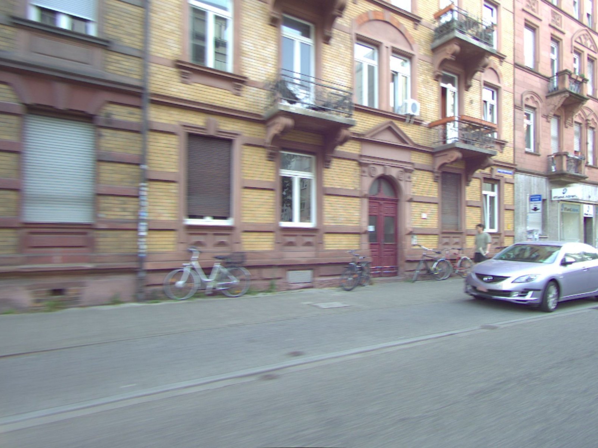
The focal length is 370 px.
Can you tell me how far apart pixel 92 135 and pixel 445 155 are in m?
10.5

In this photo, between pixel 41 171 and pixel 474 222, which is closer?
pixel 41 171

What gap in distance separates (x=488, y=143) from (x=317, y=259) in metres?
7.84

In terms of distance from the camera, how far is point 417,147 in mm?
12605

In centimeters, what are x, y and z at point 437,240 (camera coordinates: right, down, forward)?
(496, 58, 1311)

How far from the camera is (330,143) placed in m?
10.4

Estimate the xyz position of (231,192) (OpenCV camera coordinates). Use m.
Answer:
(-1.70, -0.77, 9.29)

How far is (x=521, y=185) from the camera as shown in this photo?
1589 centimetres

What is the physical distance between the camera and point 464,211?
13.9 m

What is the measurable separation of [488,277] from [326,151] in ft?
17.1

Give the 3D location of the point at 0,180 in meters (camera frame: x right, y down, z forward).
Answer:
(-5.49, -0.77, 6.86)

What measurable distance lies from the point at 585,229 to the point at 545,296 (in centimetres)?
1554

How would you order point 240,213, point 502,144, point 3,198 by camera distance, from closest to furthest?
point 3,198 → point 240,213 → point 502,144

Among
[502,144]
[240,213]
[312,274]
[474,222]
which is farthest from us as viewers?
[502,144]

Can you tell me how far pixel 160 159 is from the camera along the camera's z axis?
8401 millimetres

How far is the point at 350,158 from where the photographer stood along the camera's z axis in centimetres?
1118

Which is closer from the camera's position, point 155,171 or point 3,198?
point 3,198

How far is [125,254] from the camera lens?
793 centimetres

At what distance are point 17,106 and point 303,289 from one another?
7.14m

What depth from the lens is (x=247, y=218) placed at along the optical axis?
9408 mm

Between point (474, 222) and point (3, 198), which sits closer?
point (3, 198)

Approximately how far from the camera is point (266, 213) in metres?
9.67

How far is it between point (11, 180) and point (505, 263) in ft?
33.2
